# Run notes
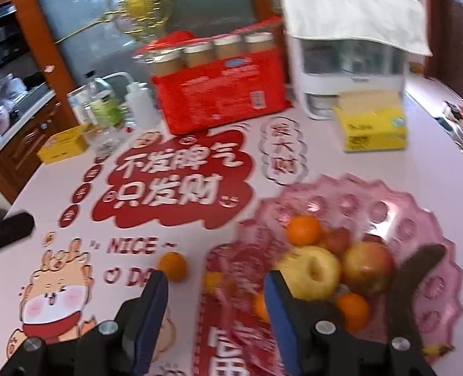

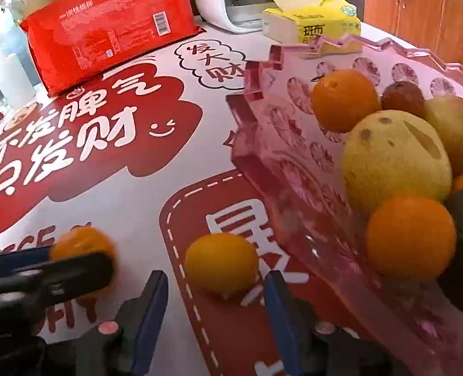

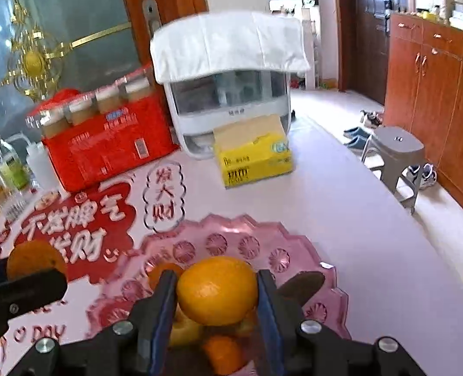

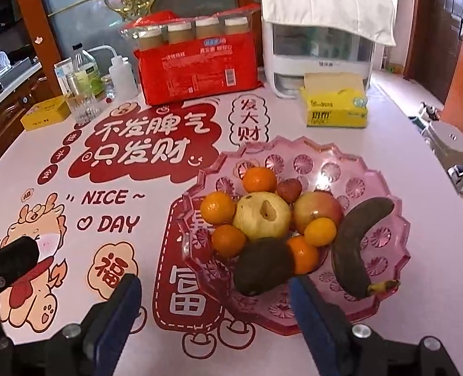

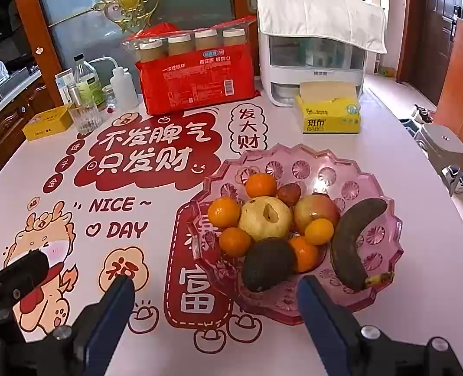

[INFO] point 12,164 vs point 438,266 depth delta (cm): 29
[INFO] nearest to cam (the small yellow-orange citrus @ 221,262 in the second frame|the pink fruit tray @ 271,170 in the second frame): pink fruit tray
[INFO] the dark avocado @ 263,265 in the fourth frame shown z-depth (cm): 25
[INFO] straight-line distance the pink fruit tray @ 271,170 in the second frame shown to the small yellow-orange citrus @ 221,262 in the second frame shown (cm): 5
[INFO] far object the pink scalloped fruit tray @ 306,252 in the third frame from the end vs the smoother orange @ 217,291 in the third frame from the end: pink scalloped fruit tray
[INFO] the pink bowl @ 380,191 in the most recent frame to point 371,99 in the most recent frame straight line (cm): 46
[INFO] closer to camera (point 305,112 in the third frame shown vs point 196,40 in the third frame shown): point 196,40 in the third frame shown
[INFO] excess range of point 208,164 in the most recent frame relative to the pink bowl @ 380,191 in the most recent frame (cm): 17
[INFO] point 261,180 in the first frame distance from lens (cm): 45
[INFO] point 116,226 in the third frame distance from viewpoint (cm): 45
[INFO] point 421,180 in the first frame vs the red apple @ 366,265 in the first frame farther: point 421,180 in the first frame
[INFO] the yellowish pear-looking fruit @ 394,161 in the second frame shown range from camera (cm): 10
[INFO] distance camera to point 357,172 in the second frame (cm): 12
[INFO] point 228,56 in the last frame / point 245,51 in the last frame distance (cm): 4
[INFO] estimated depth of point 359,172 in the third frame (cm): 48
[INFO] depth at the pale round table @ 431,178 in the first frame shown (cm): 38
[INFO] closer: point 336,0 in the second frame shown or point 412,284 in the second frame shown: point 412,284 in the second frame shown
